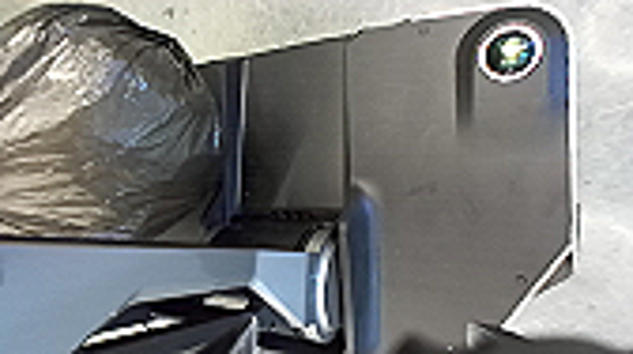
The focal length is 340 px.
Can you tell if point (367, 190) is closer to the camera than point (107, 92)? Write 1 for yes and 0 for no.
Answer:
0
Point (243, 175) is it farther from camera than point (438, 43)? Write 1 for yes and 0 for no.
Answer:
1
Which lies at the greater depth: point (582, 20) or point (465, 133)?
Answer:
point (582, 20)
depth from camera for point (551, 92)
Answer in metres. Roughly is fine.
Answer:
0.32 meters
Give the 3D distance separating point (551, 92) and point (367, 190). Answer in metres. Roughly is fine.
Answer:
0.20 meters
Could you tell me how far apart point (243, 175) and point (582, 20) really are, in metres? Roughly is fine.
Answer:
0.57 meters
